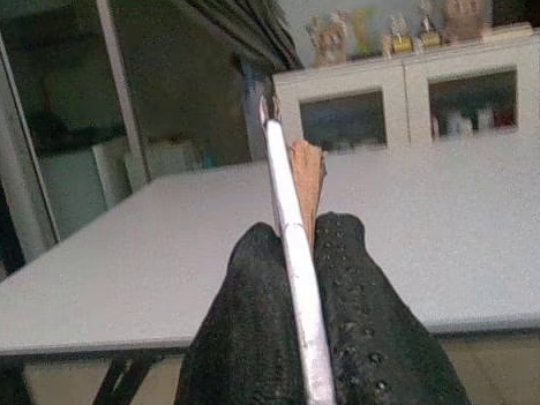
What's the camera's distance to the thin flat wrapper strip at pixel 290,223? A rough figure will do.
9 centimetres

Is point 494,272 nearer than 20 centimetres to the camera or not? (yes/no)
No

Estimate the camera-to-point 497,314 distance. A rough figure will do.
34 centimetres

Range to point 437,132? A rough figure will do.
144 centimetres

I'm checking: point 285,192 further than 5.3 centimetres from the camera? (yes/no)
Yes

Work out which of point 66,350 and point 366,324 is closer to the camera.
Point 366,324

